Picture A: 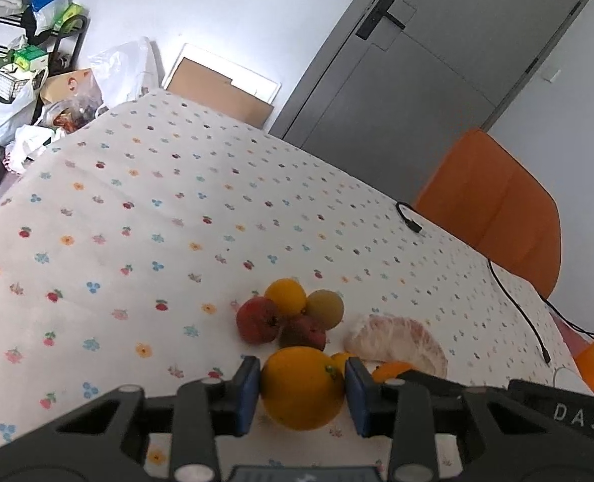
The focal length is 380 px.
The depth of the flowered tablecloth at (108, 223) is twenty centimetres.
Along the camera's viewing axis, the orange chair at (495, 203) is seventy-five centimetres out.
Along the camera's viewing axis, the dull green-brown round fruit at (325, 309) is twenty-two centimetres out.
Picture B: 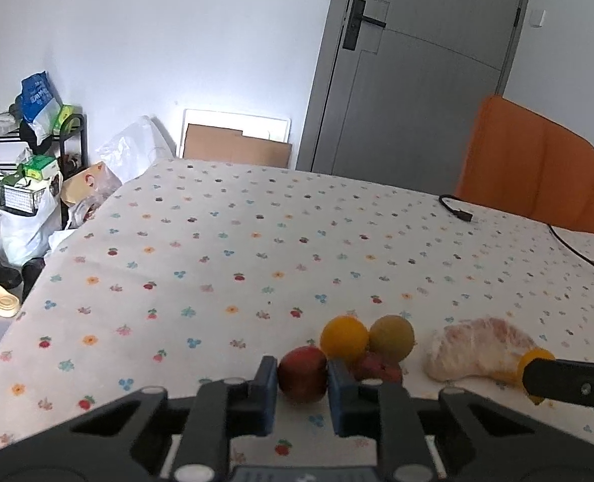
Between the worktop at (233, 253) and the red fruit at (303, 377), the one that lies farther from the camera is the worktop.
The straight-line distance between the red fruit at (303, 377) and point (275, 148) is one hundred forty-nine centimetres.
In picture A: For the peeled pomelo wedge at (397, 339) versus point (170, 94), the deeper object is point (170, 94).
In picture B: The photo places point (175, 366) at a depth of sixteen centimetres.
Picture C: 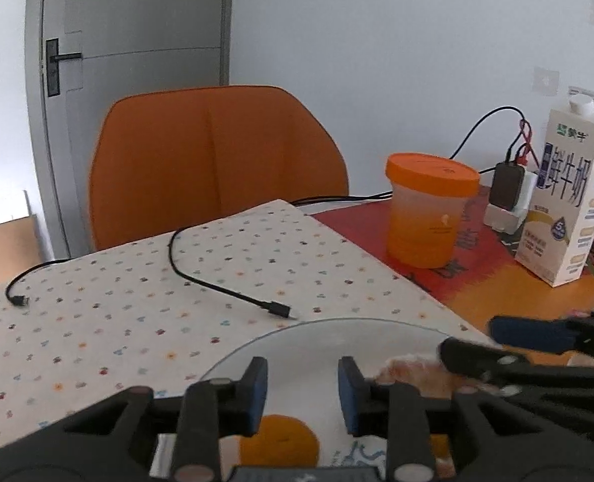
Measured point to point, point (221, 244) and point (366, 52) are seventy-nine centimetres apart.
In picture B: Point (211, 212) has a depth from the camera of thirty centimetres.
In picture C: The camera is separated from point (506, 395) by eleven centimetres.
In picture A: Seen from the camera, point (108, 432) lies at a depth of seven centimetres.
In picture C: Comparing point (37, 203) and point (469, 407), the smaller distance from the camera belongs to point (469, 407).
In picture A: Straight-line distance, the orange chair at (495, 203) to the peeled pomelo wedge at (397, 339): sixty-five centimetres.
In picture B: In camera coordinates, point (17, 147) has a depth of one hundred thirty-two centimetres.
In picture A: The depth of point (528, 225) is seventy-seven centimetres.
